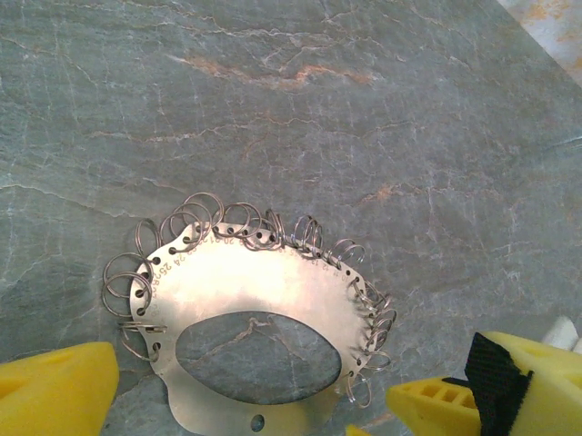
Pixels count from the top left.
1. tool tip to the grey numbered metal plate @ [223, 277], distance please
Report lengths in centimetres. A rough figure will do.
12 cm.
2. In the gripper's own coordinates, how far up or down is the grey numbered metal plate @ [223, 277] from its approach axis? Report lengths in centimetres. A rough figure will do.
Down: 5 cm.
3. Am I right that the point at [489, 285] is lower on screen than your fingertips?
No.
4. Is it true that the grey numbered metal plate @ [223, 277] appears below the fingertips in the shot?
No.
